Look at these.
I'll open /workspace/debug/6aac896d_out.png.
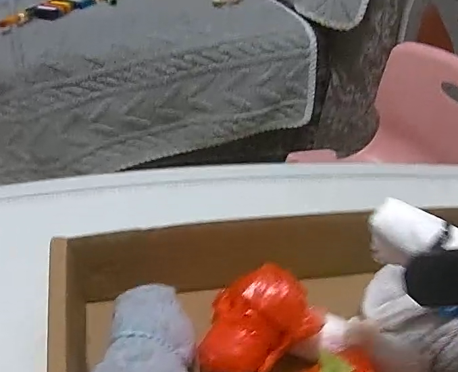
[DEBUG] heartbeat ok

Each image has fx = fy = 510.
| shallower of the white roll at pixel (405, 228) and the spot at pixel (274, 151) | white roll at pixel (405, 228) |
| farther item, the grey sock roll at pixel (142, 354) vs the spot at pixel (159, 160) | spot at pixel (159, 160) |
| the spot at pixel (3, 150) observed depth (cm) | 93.7 |
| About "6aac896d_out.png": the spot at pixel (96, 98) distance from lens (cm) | 93.4 |
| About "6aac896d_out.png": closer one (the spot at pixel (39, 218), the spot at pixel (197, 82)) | spot at pixel (39, 218) |
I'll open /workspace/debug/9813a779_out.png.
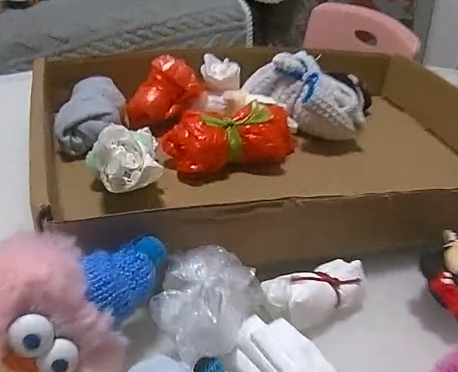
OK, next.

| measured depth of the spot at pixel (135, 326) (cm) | 19.9 |
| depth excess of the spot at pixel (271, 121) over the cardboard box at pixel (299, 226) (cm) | 9.2 |
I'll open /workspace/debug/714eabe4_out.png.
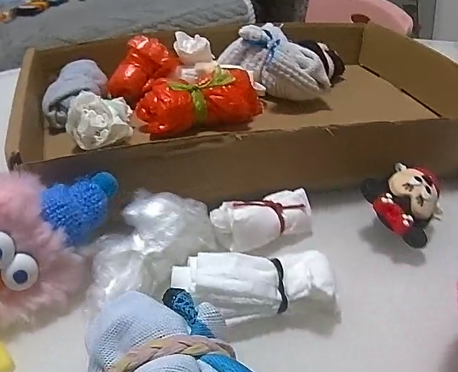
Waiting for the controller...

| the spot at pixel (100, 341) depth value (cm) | 14.3 |
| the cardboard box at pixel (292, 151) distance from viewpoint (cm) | 25.5 |
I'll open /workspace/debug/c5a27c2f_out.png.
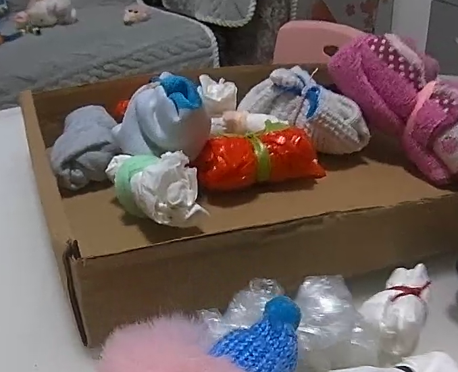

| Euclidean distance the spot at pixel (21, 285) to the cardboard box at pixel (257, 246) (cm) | 11.9 |
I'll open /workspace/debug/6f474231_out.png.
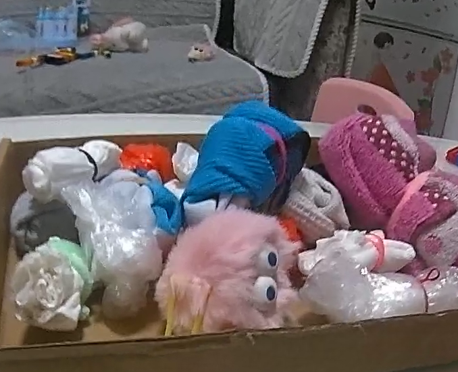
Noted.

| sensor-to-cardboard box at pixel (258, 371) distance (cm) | 18.3 |
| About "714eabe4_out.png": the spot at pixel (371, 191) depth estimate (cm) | 24.0 |
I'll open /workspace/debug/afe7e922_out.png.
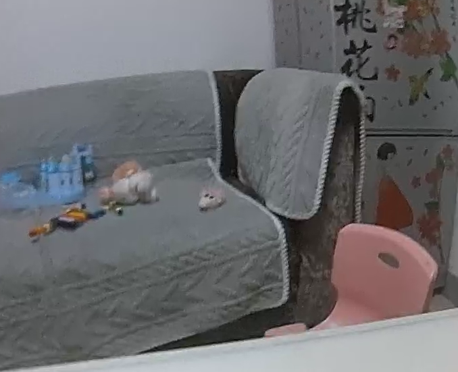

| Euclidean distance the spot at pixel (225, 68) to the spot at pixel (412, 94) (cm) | 67.2 |
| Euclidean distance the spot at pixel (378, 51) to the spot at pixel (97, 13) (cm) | 92.7 |
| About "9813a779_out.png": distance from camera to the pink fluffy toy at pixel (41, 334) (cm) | 15.3 |
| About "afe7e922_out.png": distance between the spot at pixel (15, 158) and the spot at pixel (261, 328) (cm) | 93.5 |
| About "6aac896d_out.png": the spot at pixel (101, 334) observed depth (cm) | 24.0 |
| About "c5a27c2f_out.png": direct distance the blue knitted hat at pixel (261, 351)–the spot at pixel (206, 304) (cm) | 7.0 |
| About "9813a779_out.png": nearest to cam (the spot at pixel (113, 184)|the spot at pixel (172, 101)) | spot at pixel (113, 184) |
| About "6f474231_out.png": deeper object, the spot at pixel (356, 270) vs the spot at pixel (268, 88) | spot at pixel (268, 88) |
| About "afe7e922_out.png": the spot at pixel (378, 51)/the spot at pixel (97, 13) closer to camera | spot at pixel (378, 51) |
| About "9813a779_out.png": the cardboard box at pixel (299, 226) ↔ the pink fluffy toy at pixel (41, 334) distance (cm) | 12.1 |
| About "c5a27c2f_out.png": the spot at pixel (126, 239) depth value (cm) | 25.6 |
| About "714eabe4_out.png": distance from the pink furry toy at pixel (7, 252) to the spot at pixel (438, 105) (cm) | 34.9 |
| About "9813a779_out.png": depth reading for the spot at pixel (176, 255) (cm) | 20.4 |
